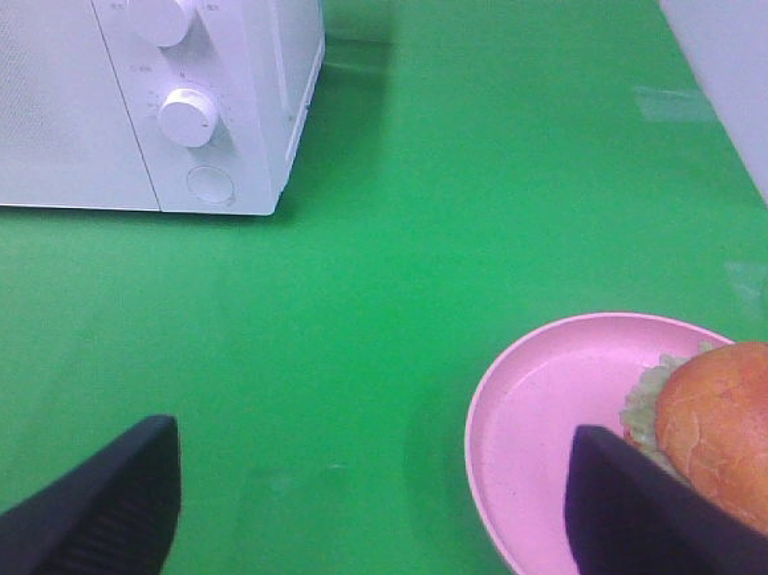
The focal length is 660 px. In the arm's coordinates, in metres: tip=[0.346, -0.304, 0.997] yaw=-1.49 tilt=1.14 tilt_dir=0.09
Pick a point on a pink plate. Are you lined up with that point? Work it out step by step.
Pink plate: at (567, 376)
Going straight down, the gripper lands: below the image
Offset right in the image ~ 0.123 m
Offset up in the image ~ 0.194 m
Image right, in the arm's axes = (cos(yaw), sin(yaw)) = (cos(-1.49), sin(-1.49)) = (0.081, -0.997)
Image up, in the arm's axes = (-sin(yaw), cos(yaw)) = (0.997, 0.081)
Move = offset right * image right + offset up * image up = 0.123 * (0.081, -0.997) + 0.194 * (0.997, 0.081) = (0.203, -0.107) m
New position = tip + move = (0.346, -0.304) + (0.203, -0.107) = (0.549, -0.411) m
Distance to move = sqrt(0.203**2 + (-0.107)**2) = 0.229 m
Lined up (within 0.02 m)? 0.229 >= 0.02, so no
